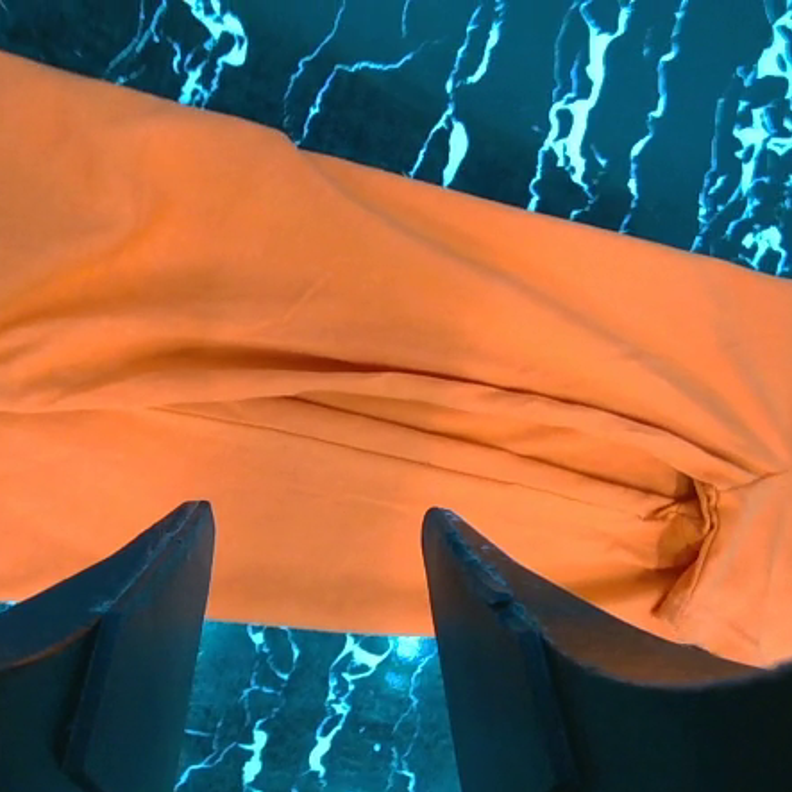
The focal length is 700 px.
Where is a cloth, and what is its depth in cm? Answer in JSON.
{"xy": [118, 308], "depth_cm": 26.3}
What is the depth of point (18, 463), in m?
0.27
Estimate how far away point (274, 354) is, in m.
0.28
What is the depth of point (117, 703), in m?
0.09
